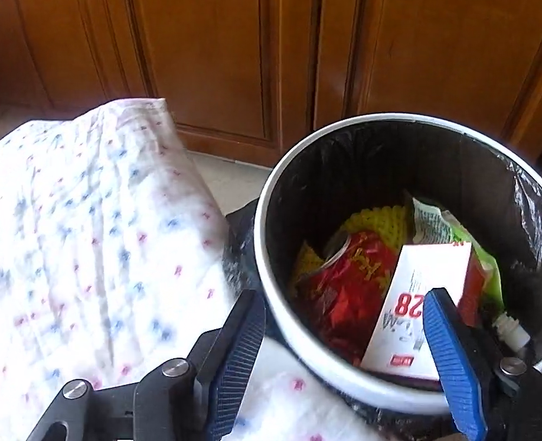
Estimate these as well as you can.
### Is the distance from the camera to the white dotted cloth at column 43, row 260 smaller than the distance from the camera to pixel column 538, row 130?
Yes.

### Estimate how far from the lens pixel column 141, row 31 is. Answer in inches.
About 26.4 inches from the camera.

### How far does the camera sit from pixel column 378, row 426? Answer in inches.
6.2 inches.

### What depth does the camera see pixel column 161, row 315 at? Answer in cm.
That's 20.8 centimeters.

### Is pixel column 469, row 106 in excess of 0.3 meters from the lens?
Yes.

